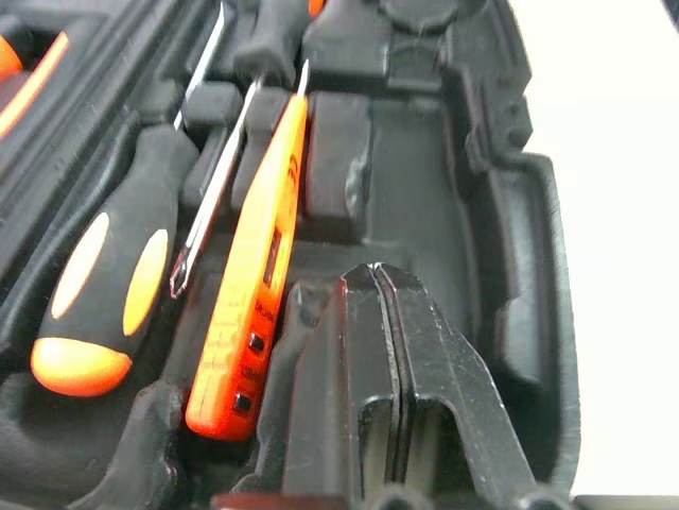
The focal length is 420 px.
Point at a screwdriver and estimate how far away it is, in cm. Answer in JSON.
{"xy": [96, 321], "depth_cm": 9.8}
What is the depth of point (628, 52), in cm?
19.1
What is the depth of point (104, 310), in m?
0.100
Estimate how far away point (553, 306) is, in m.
0.097
